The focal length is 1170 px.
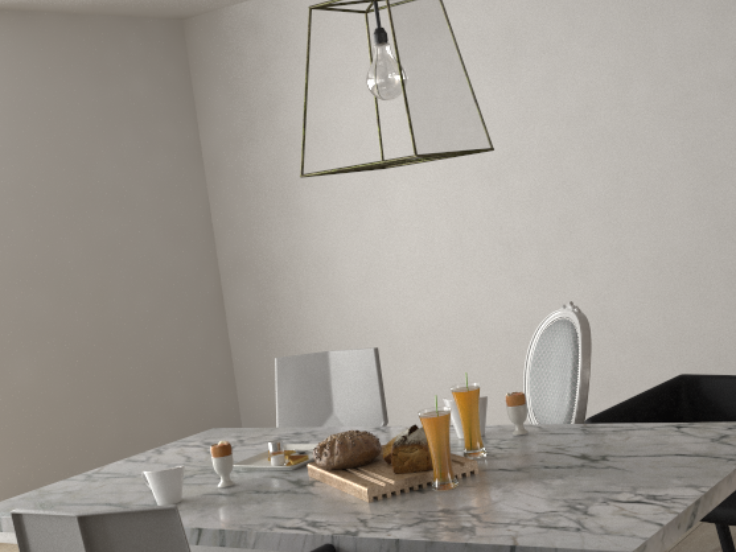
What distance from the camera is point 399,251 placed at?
5876 mm

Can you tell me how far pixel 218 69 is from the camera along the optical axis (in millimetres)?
6438

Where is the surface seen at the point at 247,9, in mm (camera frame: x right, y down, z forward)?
(-648, -1434, 6258)

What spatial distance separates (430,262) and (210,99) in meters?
1.66

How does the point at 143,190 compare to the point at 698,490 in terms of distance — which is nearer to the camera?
the point at 698,490

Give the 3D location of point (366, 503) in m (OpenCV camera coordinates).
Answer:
(0.00, 0.47, 2.44)

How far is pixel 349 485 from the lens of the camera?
2.53m

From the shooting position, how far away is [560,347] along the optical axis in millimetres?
3292

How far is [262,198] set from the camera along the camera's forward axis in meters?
6.37

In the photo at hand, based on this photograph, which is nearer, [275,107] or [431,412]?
[431,412]

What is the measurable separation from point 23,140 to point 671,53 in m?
3.05

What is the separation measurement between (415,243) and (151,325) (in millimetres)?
1483

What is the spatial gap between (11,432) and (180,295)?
1.24 m

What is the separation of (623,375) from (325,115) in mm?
2028

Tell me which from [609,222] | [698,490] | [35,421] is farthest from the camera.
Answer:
[35,421]

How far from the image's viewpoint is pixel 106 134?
606cm

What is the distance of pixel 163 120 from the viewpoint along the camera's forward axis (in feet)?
20.9

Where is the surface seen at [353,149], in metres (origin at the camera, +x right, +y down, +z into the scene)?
(-0.07, -0.65, 5.96)

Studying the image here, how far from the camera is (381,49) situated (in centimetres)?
250

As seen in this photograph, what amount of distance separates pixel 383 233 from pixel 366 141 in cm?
47

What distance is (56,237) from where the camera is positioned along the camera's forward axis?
5.77m

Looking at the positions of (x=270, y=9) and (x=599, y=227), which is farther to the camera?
(x=270, y=9)

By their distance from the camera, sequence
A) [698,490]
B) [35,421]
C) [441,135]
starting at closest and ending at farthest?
[698,490]
[441,135]
[35,421]
